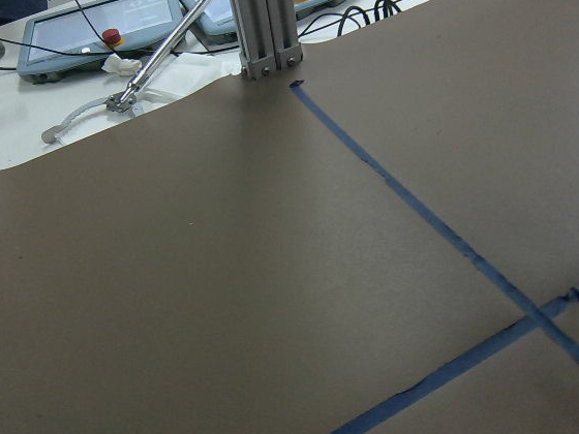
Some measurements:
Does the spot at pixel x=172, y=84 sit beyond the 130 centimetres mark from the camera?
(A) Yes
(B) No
B
